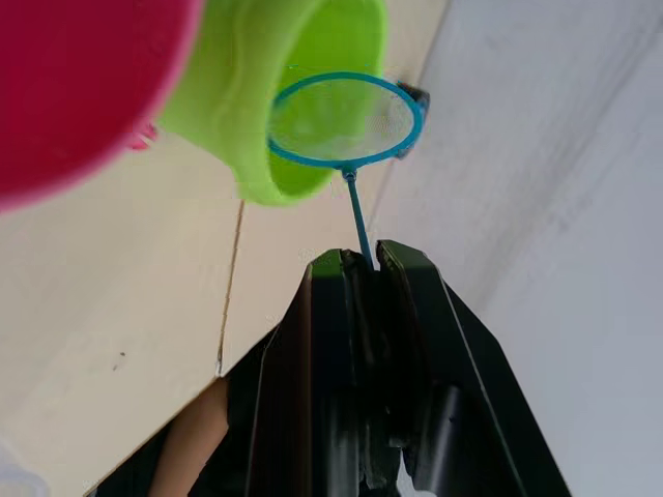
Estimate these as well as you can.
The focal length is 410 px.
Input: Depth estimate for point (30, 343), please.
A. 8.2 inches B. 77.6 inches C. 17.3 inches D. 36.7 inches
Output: A
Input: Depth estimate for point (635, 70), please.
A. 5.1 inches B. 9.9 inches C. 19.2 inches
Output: C
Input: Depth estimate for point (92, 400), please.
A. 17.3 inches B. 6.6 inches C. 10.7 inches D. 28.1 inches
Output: C
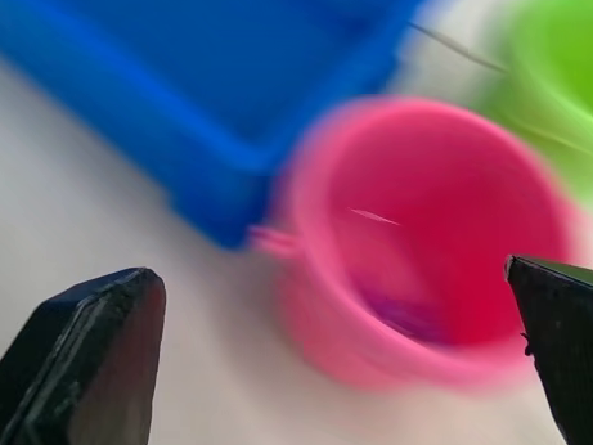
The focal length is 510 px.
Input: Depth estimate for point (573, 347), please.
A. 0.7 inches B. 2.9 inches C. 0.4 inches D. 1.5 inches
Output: B
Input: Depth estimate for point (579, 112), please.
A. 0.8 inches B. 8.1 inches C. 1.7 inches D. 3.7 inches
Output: B
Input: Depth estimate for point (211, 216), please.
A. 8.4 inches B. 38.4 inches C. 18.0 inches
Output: A
